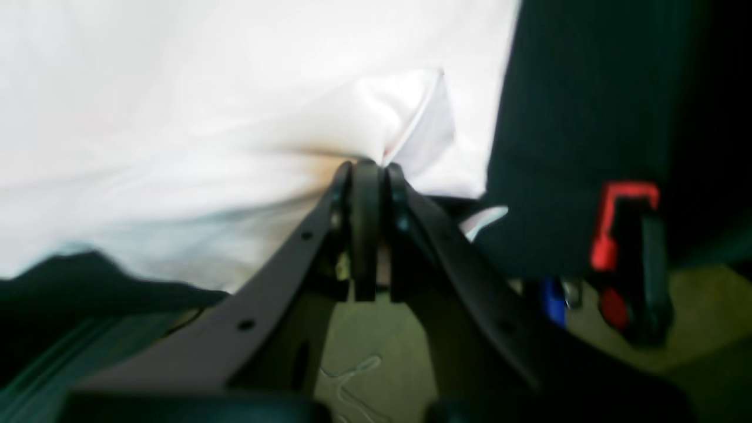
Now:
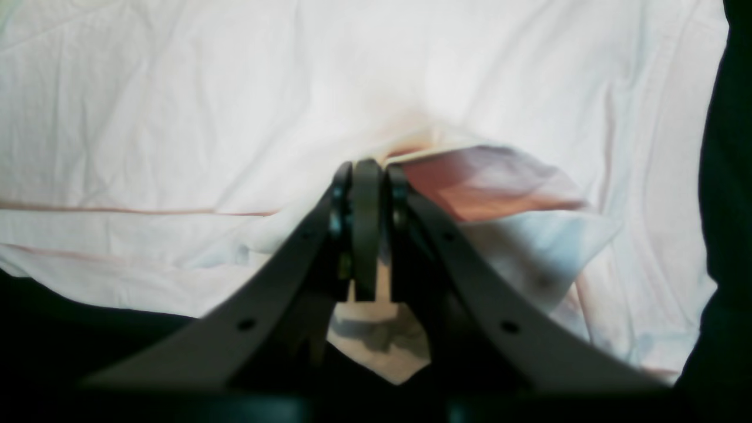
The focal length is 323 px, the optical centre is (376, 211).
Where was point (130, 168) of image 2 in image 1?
out of view
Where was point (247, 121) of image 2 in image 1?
out of view
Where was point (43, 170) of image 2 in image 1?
out of view
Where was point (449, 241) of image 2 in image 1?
on the gripper
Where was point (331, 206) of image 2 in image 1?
on the gripper
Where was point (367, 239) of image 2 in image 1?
moved
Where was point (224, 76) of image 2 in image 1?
out of view
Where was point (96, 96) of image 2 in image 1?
out of view
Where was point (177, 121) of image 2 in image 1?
out of view
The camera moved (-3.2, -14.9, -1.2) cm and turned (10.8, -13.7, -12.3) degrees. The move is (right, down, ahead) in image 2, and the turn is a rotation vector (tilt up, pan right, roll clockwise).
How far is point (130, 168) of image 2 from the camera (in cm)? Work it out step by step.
Same point in image 1: out of view, so can't triangulate
Depth by eye ~ 26.5 cm
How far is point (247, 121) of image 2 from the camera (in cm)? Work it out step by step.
Same point in image 1: out of view, so can't triangulate
Depth by eye ~ 22.7 cm
